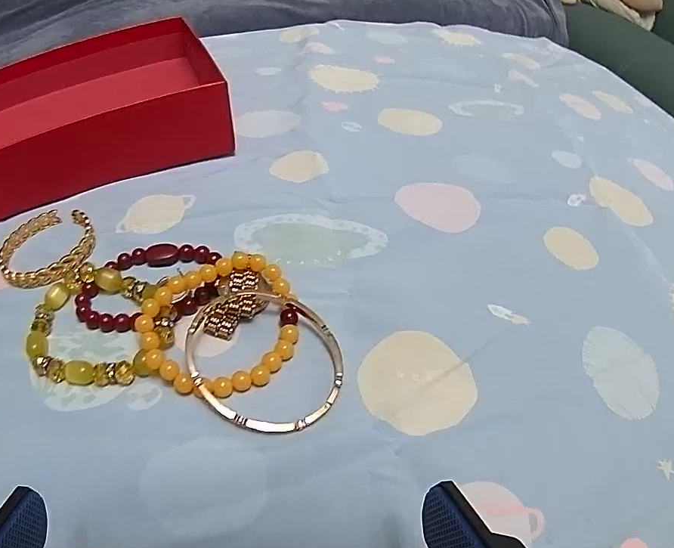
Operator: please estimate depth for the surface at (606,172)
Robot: I'd say 0.312m.
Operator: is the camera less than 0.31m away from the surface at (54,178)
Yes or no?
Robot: yes
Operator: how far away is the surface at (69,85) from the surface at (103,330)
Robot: I get 0.359m.
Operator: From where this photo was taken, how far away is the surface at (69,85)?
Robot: Close to 0.404m.
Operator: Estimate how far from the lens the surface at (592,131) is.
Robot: Roughly 0.365m.
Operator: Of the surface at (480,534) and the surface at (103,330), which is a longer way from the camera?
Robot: The surface at (103,330), by depth.
